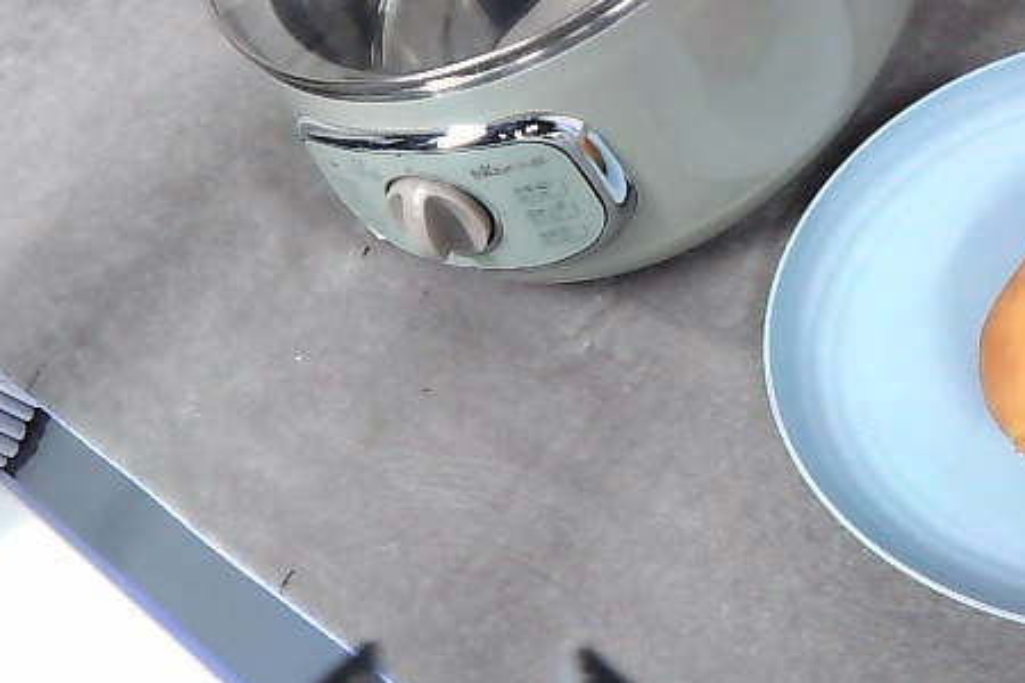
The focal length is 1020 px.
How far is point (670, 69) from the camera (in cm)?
30.8
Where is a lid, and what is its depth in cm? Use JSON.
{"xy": [356, 12], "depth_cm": 41.1}
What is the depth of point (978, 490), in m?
0.326
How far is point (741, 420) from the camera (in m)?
0.373
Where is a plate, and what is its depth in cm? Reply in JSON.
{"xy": [907, 244], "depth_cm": 36.1}
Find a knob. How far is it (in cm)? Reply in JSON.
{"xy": [443, 221], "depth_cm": 35.2}
